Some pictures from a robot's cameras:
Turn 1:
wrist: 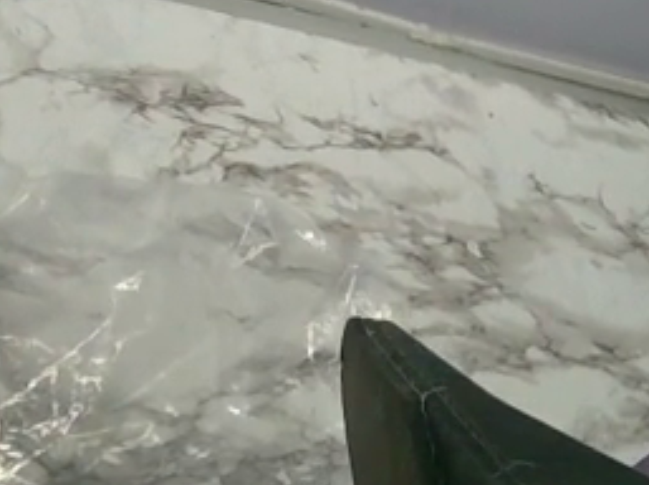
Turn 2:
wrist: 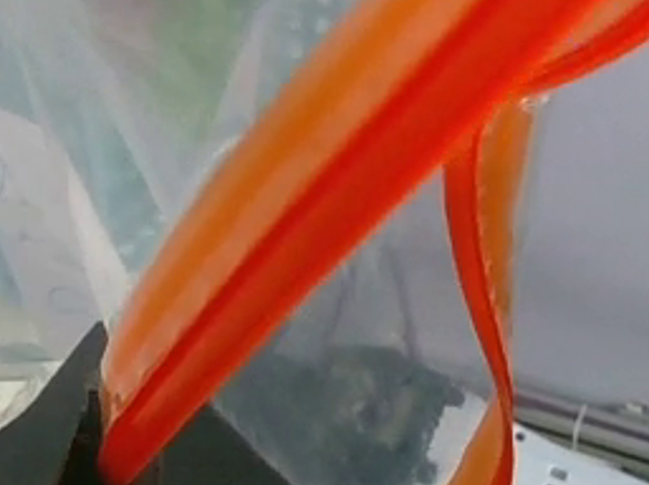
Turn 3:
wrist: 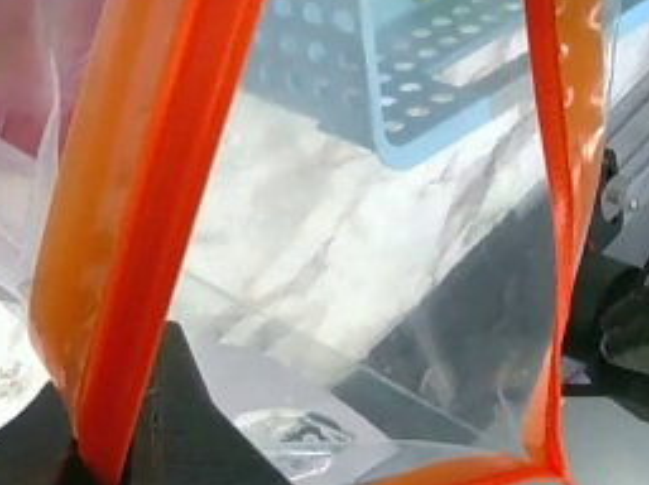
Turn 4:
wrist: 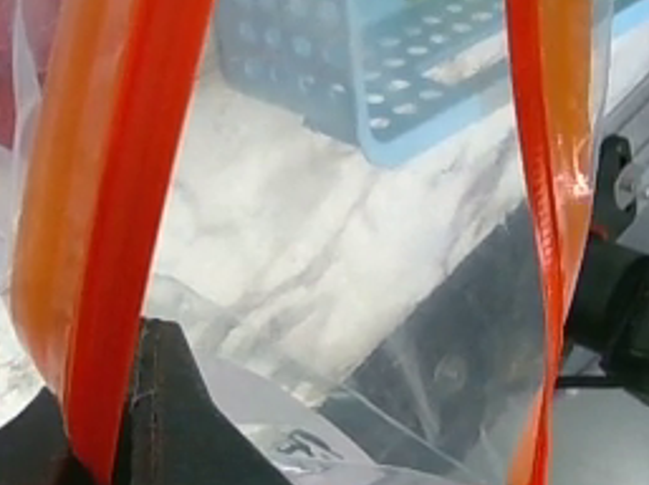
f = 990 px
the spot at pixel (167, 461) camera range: 8.9 centimeters
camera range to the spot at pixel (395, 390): 55.4 centimeters
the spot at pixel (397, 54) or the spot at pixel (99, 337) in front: the spot at pixel (99, 337)
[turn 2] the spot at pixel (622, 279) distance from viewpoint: 83.4 centimeters
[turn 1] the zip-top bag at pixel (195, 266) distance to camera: 54.5 centimeters
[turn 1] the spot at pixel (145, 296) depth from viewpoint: 52.4 centimeters
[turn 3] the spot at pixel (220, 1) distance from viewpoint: 8.9 centimeters
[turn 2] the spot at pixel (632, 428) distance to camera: 92.5 centimeters
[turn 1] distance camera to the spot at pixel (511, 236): 65.3 centimeters
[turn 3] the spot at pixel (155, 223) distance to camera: 9.4 centimeters
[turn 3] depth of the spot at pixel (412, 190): 51.5 centimeters
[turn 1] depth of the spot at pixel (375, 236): 60.8 centimeters
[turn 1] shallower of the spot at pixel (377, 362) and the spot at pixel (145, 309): the spot at pixel (377, 362)
